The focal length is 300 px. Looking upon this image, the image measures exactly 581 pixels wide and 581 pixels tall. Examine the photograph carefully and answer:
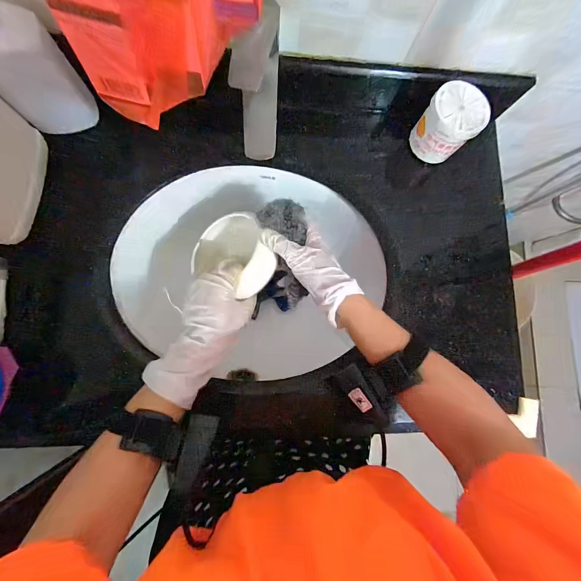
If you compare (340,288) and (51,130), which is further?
(51,130)

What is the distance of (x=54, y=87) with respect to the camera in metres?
0.36

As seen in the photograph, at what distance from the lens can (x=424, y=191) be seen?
18.34 inches

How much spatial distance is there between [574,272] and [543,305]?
0.821 ft

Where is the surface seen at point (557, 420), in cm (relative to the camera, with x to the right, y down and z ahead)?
(116.8, 56.9, 129.8)

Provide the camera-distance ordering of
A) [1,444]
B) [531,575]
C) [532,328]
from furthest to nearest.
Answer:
[532,328], [1,444], [531,575]

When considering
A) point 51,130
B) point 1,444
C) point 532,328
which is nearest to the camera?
point 1,444

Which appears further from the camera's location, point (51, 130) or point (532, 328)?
point (532, 328)

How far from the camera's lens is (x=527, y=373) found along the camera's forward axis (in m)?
1.22

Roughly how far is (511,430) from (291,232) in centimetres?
29.9

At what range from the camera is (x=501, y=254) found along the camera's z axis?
0.46 metres

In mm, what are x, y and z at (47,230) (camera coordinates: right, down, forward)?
(-332, -83, 406)

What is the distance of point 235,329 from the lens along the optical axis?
0.35 metres

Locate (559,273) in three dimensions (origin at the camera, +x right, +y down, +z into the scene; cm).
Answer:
(127.5, -7.9, 140.6)

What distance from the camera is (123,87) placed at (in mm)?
213

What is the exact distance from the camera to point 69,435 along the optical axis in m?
0.34

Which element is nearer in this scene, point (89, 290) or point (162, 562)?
point (162, 562)

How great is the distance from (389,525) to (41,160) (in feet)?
1.84

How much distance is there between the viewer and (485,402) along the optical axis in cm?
27.9

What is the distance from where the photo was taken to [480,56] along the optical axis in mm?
411

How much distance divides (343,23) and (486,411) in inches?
17.76

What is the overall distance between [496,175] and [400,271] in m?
0.23

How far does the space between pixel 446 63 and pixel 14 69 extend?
1.755ft
